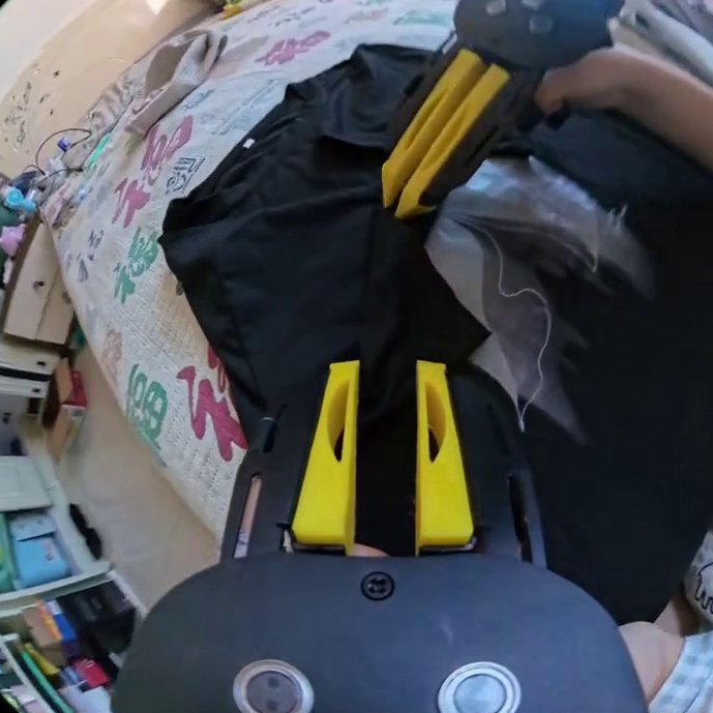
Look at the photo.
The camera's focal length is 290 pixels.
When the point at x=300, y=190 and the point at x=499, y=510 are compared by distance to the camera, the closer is the point at x=499, y=510.
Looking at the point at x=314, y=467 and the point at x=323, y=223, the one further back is the point at x=323, y=223.
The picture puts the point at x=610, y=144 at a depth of 6.5 in.
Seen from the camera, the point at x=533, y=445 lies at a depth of 6.7 in.
